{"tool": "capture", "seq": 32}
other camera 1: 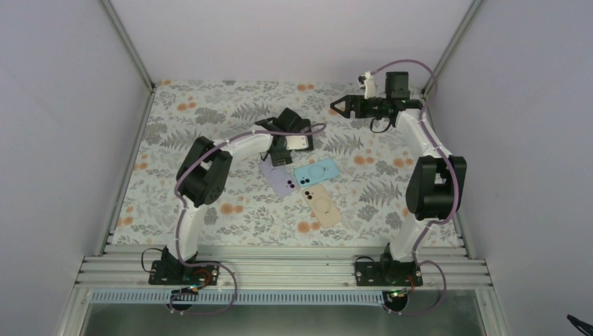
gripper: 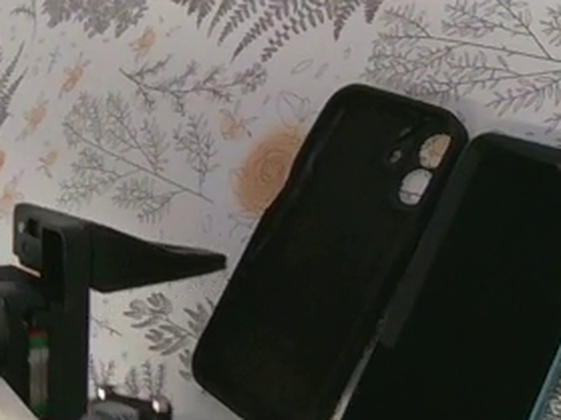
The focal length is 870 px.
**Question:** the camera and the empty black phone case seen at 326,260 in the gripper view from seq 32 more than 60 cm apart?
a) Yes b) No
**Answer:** b

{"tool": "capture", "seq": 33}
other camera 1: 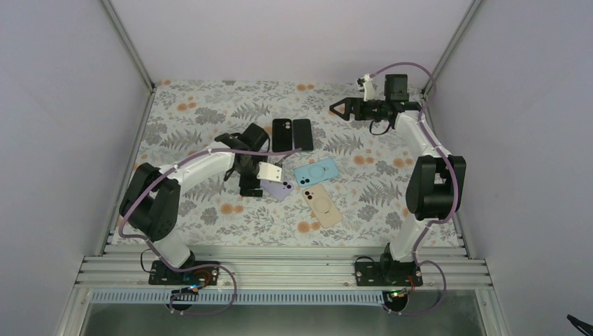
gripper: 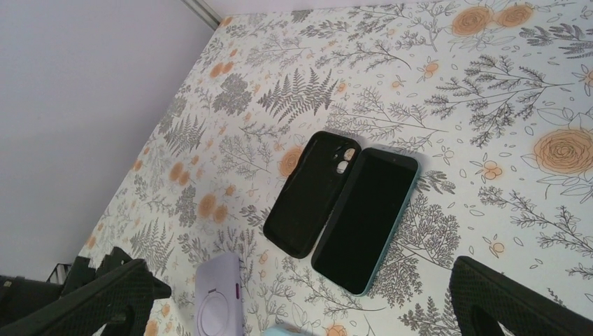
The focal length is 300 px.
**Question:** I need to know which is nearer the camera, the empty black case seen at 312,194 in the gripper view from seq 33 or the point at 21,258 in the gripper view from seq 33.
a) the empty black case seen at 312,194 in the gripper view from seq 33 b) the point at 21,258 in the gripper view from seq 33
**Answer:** a

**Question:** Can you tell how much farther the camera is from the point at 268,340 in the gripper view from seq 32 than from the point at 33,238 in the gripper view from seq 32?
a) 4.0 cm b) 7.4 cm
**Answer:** b

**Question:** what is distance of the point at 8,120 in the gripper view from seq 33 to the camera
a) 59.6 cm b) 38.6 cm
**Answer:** a

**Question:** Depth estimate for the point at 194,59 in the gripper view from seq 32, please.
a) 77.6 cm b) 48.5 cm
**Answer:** b

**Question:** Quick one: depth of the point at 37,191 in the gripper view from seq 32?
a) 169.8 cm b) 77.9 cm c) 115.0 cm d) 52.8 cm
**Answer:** d

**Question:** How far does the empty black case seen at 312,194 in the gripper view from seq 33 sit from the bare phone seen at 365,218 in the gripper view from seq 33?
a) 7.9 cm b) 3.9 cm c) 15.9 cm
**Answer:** a

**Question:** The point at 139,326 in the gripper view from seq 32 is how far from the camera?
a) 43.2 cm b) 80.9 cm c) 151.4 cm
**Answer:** a

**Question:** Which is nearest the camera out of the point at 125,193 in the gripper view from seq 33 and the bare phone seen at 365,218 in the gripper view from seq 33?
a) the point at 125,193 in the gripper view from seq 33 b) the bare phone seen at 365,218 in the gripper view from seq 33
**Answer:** b

